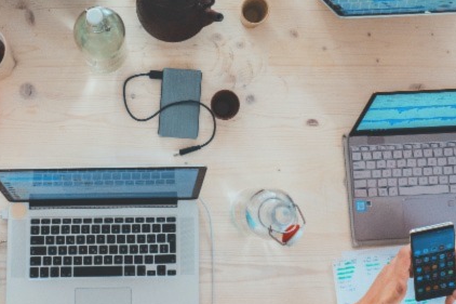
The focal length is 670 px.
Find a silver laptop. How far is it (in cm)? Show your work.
Pixel: (103, 253)
Edge pixels: (8, 255), (198, 253)
Span in the image = sqrt((198 - 8)^2 + (255 - 253)^2) = 190 px
Actual span ≈ 34.7 cm
Distance from the camera = focal length * actual span / span in the image = 670 * 34.7 / 190 = 122.4 cm
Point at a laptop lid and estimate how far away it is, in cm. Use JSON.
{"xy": [99, 186], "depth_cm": 116.5}
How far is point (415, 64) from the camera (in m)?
1.316
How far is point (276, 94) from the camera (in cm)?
130.3
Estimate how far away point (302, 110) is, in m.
1.301
